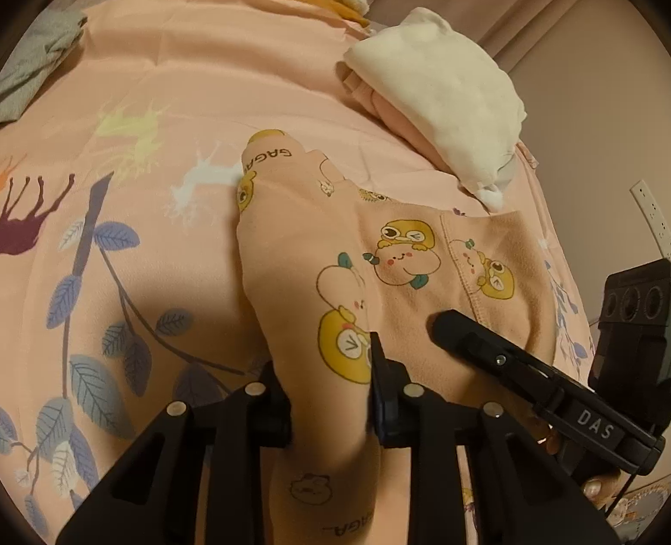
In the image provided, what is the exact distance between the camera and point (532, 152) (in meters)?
0.87

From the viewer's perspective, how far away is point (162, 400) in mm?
87

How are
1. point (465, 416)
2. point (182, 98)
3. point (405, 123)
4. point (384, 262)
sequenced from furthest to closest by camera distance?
1. point (405, 123)
2. point (182, 98)
3. point (384, 262)
4. point (465, 416)

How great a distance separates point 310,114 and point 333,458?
0.28 meters

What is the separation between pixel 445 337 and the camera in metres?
0.11

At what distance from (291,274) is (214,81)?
0.849 ft

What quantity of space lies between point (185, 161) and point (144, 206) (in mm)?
46

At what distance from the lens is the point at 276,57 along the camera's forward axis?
0.23 m

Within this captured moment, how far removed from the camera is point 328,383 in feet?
0.24

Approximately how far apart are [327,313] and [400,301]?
53 millimetres

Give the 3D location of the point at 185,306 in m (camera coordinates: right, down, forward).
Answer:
(-0.072, 0.016, 0.112)

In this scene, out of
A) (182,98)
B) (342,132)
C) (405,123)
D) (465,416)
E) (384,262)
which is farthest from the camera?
(405,123)

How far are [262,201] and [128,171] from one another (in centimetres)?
11.2

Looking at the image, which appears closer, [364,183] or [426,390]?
[426,390]

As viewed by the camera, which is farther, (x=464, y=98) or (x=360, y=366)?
(x=464, y=98)

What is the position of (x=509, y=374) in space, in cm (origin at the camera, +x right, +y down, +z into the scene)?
(7.2, 4.2, 8.6)

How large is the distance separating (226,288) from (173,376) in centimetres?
5.2

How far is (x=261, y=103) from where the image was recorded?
0.21 meters

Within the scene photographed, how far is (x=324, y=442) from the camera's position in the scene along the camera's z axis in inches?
2.53

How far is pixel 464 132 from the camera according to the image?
266mm

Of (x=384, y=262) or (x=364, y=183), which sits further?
(x=364, y=183)

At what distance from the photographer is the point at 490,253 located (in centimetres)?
14.0

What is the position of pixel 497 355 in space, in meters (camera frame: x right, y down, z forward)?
(0.068, 0.035, 0.092)
